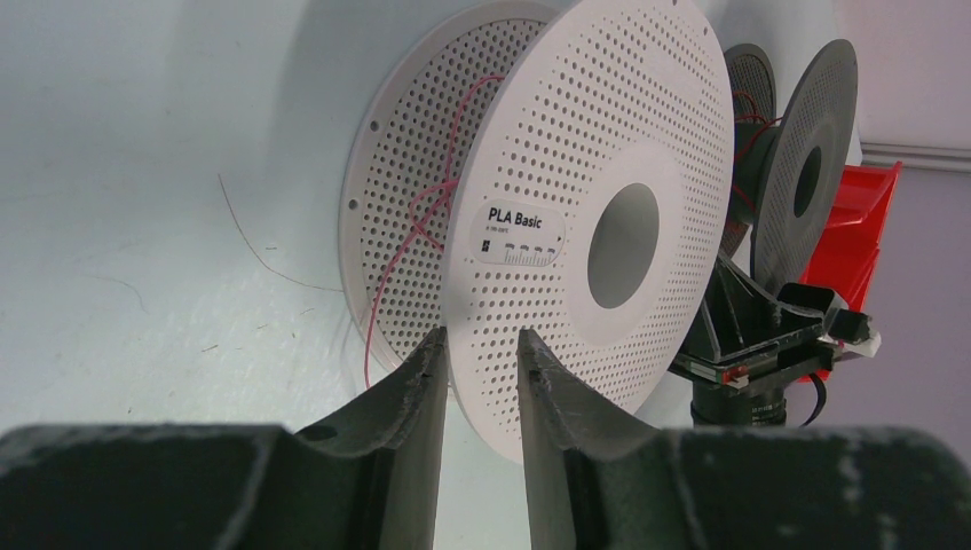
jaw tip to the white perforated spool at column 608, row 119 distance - 9 centimeters.
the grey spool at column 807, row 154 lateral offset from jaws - Right 23 centimeters.
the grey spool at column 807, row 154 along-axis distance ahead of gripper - 21 centimeters.
